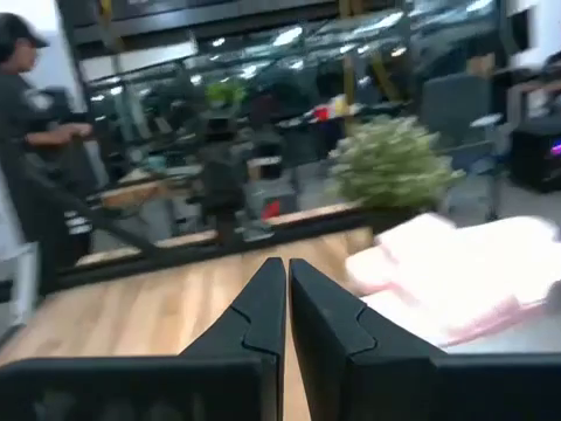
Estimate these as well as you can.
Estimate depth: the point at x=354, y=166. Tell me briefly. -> The camera is separated from the point at x=354, y=166 by 61.1 centimetres.
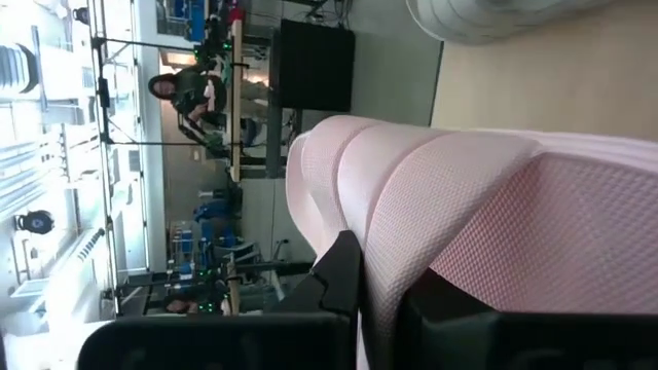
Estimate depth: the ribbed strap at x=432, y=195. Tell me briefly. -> The camera is separated from the ribbed strap at x=432, y=195 by 8.0 centimetres.
